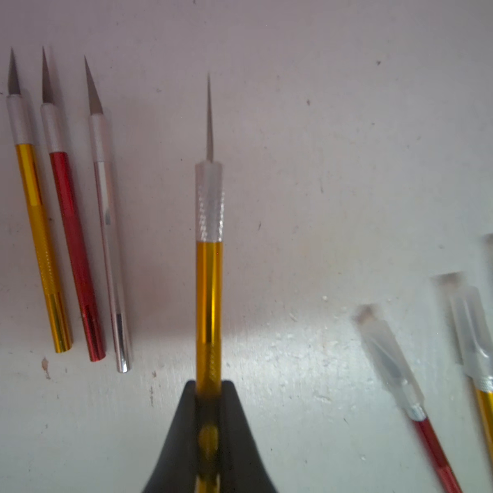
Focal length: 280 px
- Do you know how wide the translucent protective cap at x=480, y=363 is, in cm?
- It's about 1.6 centimetres across.
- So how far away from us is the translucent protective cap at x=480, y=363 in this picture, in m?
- I'd say 0.136 metres.
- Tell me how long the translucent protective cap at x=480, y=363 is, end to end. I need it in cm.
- That's around 5.2 centimetres.
